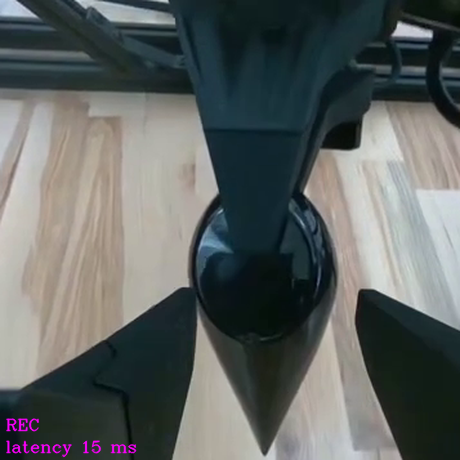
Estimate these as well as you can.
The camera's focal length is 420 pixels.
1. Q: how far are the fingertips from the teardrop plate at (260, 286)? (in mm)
9 mm
